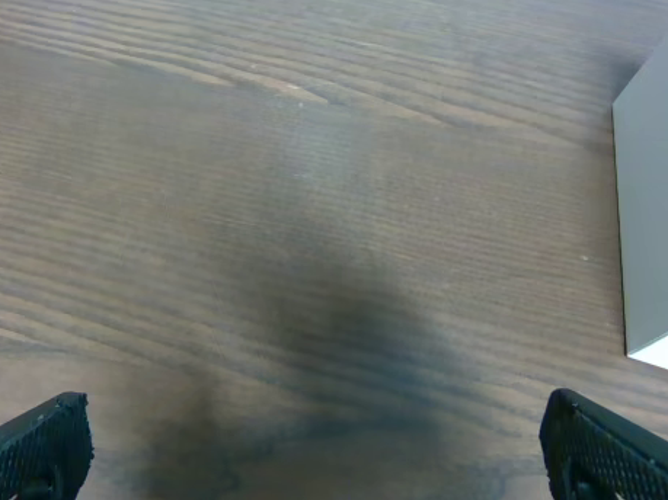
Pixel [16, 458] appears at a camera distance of 70 millimetres.
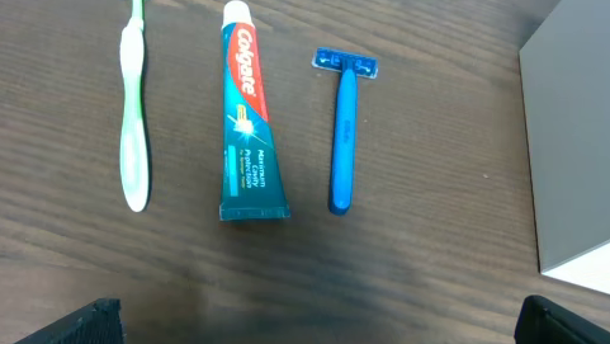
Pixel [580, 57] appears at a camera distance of 236 millimetres.
